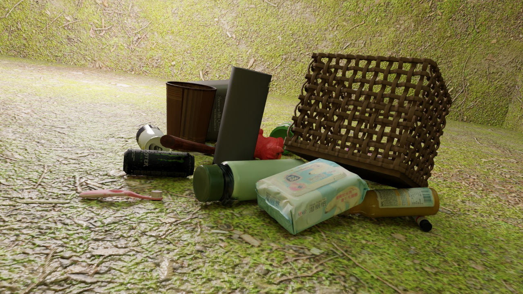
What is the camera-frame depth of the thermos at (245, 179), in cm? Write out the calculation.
Opposite edges: (197, 167), (304, 163)
Physical size across the view ~ 20.4 cm
Apparent size = sqrt((304 - 197)**2 + (167 - 163)**2) = 107 px
Focal length ~ 370 px
Distance from the camera = focal length * physical size / apparent size = 370 * 20.4 / 107 = 70.5 cm
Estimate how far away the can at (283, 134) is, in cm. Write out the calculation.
Opposite edges: (283, 123), (283, 155)
Physical size across the view ~ 9.8 cm
Apparent size = 155 - 123 = 32 px
Distance from the camera = focal length * physical size / apparent size = 370 * 9.8 / 32 = 113.3 cm
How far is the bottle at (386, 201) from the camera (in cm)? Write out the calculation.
Opposite edges: (343, 212), (439, 208)
Physical size across the view ~ 18.1 cm
Apparent size = sqrt((439 - 343)**2 + (212 - 208)**2) = 96 px
Distance from the camera = focal length * physical size / apparent size = 370 * 18.1 / 96 = 69.8 cm
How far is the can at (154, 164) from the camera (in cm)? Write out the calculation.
Opposite edges: (123, 161), (194, 164)
Physical size across the view ~ 14.5 cm
Apparent size = sqrt((194 - 123)**2 + (164 - 161)**2) = 71 px
Distance from the camera = focal length * physical size / apparent size = 370 * 14.5 / 71 = 75.6 cm
